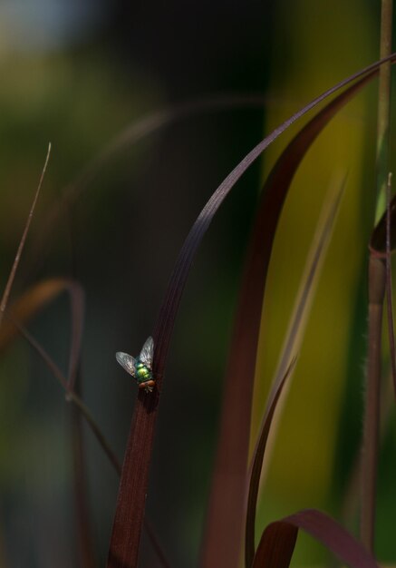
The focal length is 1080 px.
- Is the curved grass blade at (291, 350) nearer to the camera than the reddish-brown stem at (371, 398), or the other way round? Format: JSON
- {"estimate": "reddish-brown stem"}
